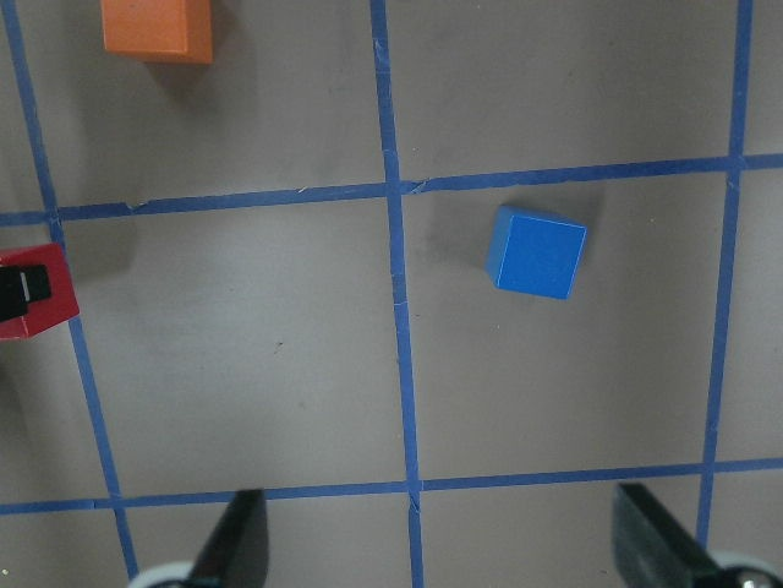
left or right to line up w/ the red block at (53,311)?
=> left
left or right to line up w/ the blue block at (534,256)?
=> right
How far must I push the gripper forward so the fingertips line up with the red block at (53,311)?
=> 20.4 cm
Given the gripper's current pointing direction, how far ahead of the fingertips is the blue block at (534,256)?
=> 20.7 cm
